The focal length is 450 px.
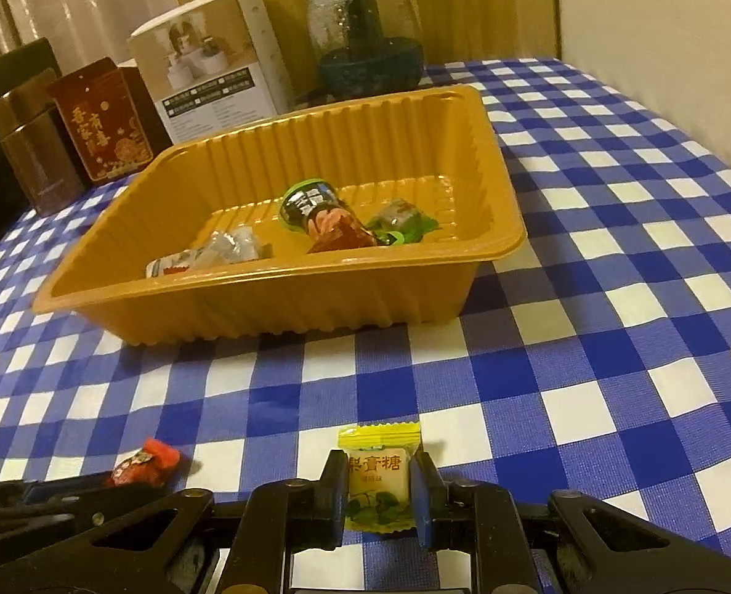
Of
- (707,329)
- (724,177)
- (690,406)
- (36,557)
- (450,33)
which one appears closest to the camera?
(36,557)

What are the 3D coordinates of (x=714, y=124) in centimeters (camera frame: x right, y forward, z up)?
(31.0, 30.8, 16.9)

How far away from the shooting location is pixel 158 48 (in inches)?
16.37

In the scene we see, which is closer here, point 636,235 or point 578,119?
point 636,235

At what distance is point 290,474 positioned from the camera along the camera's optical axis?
185 mm

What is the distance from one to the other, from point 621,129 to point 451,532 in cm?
42.2

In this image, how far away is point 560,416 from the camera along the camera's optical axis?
178 mm

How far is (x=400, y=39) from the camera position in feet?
1.50

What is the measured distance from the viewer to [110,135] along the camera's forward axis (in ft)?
1.65

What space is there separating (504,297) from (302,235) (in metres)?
0.15

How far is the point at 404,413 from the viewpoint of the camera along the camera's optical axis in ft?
0.65

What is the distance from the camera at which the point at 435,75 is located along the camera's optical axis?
0.56 metres

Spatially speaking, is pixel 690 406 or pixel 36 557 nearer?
pixel 36 557

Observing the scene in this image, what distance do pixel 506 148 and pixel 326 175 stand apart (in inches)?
6.02

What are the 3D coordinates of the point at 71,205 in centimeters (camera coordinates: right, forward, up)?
(-40.0, 53.2, 13.7)

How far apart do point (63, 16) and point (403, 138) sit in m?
1.52

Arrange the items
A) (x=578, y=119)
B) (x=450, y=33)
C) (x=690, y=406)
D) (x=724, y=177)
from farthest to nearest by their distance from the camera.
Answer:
(x=450, y=33)
(x=578, y=119)
(x=724, y=177)
(x=690, y=406)

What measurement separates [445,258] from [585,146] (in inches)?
10.53

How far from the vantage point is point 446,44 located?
572 millimetres

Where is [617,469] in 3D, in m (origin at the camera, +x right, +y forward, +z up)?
(0.099, 0.152, -0.065)

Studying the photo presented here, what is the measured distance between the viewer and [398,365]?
218 mm

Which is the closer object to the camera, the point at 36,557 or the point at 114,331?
the point at 36,557

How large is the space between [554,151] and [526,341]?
217 millimetres
